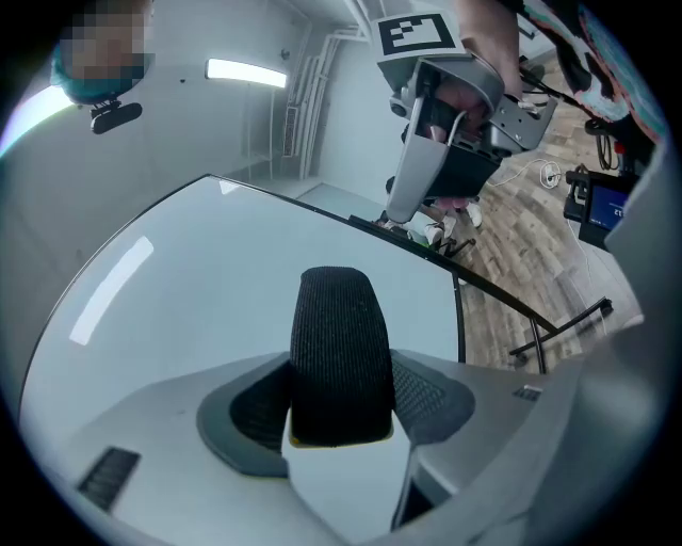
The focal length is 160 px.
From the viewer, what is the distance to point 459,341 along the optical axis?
253mm

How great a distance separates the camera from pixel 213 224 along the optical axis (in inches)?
11.81

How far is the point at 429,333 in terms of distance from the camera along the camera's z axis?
25.5cm

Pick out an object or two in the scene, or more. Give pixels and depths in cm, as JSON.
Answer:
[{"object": "eraser", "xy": [339, 352], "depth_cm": 9.6}]

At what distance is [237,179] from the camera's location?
226.3cm

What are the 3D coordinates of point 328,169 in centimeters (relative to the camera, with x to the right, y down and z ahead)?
(-23.3, -217.0, 304.6)

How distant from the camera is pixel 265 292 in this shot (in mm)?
237

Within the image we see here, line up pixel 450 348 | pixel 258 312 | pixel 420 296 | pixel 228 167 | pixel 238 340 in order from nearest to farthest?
pixel 238 340 < pixel 258 312 < pixel 450 348 < pixel 420 296 < pixel 228 167

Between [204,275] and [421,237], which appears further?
[421,237]

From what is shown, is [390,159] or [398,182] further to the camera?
[390,159]

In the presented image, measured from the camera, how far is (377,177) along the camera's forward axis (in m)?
2.809

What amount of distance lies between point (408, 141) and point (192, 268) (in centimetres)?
35.2

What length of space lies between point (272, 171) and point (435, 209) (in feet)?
9.996

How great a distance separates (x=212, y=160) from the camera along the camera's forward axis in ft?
5.487

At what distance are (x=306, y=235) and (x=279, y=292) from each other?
148 mm

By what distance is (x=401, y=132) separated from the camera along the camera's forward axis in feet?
6.978

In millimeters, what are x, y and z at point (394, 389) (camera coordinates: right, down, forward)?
(35, 74, 85)

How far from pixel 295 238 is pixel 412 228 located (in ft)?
4.482
